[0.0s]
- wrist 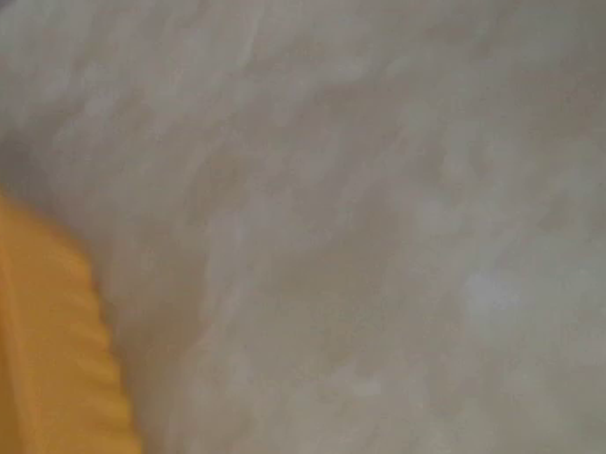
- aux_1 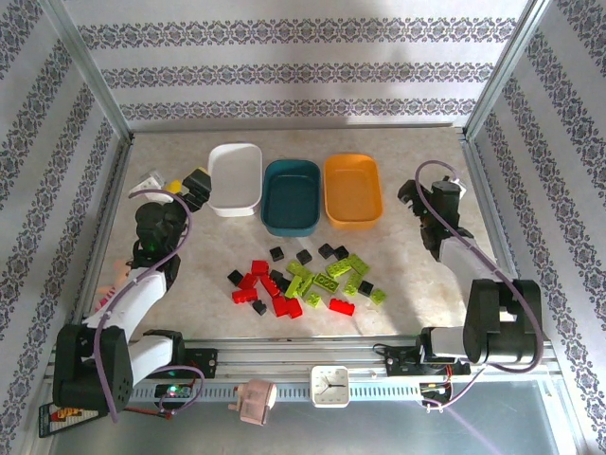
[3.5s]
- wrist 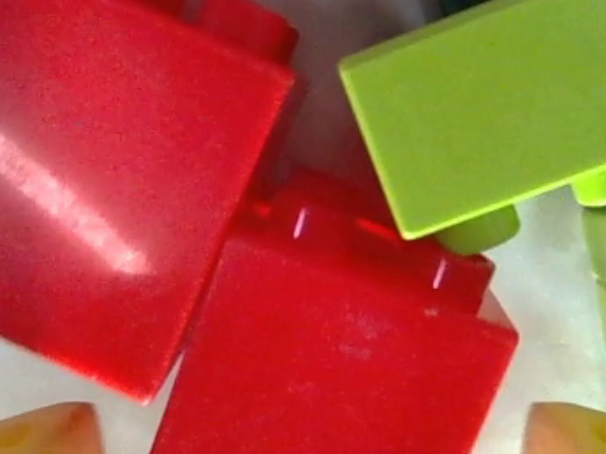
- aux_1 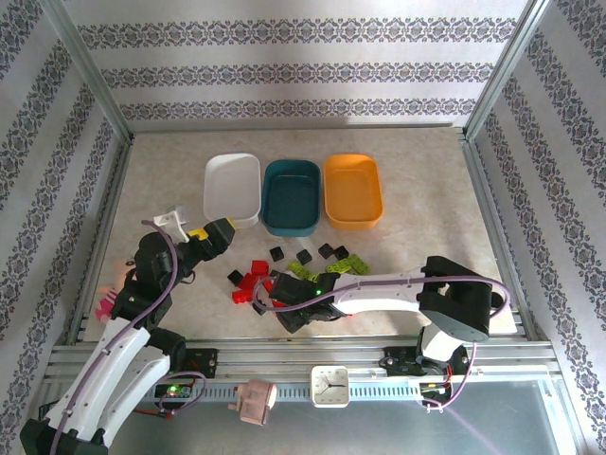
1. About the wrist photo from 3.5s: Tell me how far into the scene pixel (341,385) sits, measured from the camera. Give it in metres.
~0.074 meters
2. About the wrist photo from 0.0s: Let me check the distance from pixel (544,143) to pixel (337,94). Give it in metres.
~0.085 meters
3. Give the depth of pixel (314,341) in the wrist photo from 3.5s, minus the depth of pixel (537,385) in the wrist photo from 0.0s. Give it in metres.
-0.128 meters
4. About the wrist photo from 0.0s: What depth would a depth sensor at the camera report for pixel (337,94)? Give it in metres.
~0.273 meters
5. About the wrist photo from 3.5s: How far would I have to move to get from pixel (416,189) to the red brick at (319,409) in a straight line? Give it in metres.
~0.025 meters
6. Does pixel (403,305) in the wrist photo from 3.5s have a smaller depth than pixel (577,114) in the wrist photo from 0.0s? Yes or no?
Yes
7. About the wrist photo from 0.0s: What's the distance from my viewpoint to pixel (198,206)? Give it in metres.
~0.286 meters
